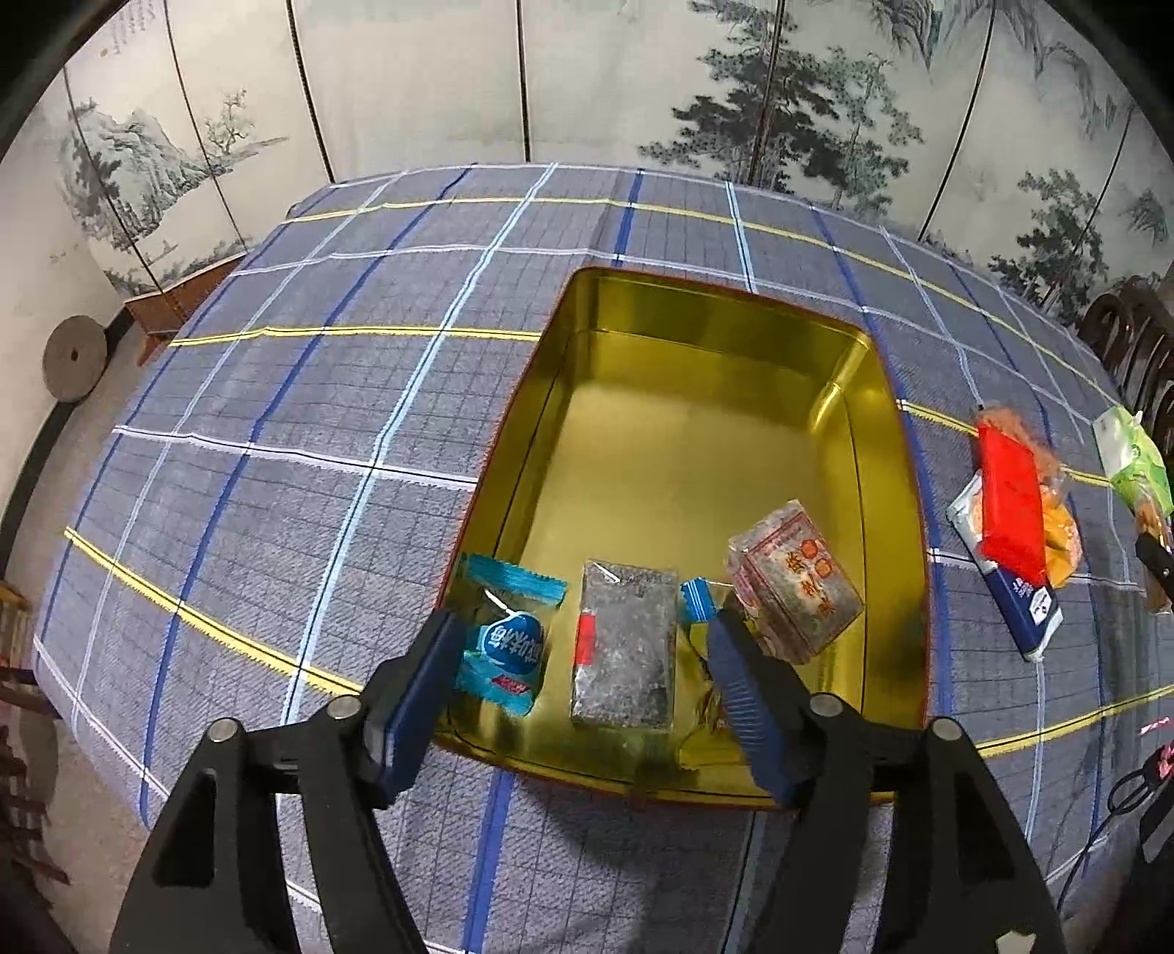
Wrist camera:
**Question:** To put the grey wrapped bar at the gold-lined tin @ (734, 322), which way in the frame must it move? Answer with up or down.
**Answer:** up

**Question:** In the camera view, which way is the blue candy packet from the gold-lined tin @ (734, 322): left or right?
**Answer:** left

**Question:** Which is it for the gold-lined tin @ (734, 322) to reach the blue candy packet: farther from the camera, or closer to it?
**Answer:** closer

**Question:** If the gold-lined tin @ (734, 322) stays put, does the grey wrapped bar need a nudge closer to the camera or farther from the camera to meet it?
**Answer:** farther

**Question:** Would the grey wrapped bar be too wide for fingers opened to 21 mm? (yes/no)
**Answer:** yes

